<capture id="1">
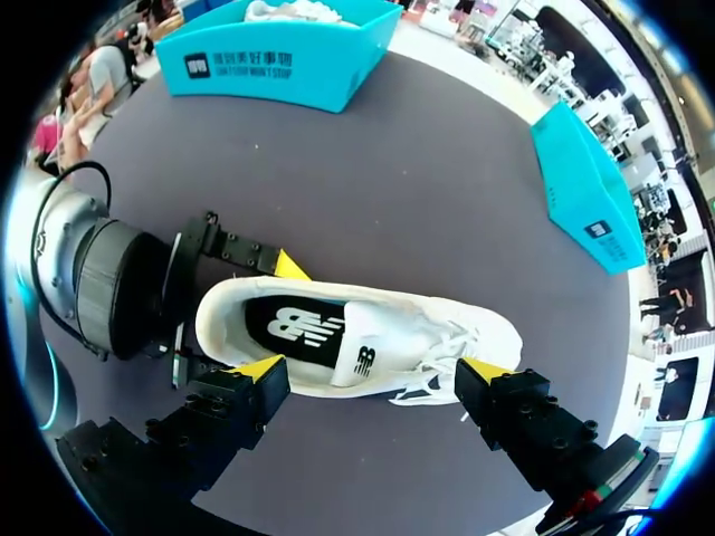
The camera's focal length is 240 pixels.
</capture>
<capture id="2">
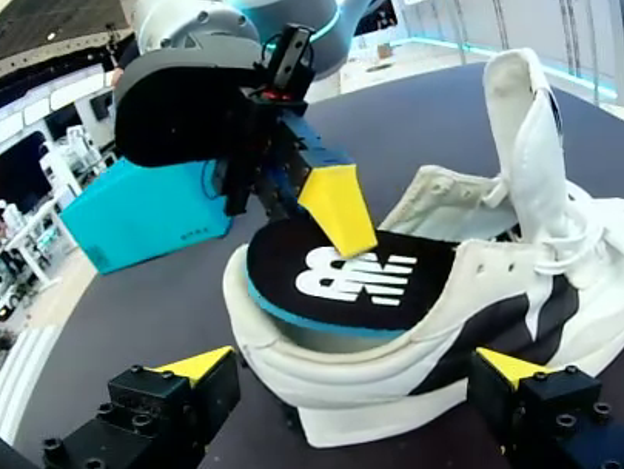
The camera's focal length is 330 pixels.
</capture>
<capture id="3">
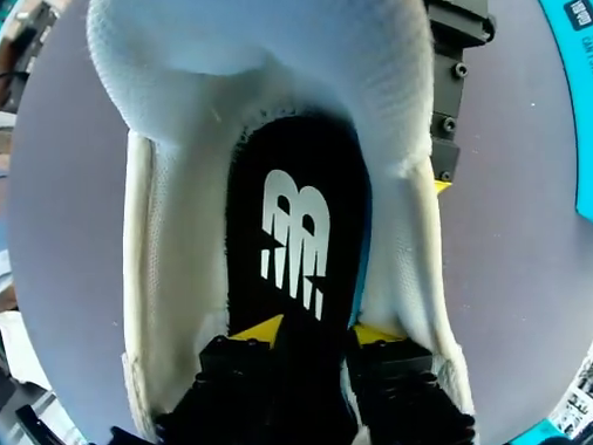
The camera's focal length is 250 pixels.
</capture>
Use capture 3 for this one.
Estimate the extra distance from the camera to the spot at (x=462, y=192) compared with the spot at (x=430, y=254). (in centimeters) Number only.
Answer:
6.3
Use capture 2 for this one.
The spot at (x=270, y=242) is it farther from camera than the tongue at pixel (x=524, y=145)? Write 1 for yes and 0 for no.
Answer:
1
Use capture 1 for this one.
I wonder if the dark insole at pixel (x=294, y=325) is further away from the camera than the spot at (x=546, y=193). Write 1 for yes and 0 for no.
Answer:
0
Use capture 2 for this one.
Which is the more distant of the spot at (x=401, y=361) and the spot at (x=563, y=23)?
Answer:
spot at (x=563, y=23)
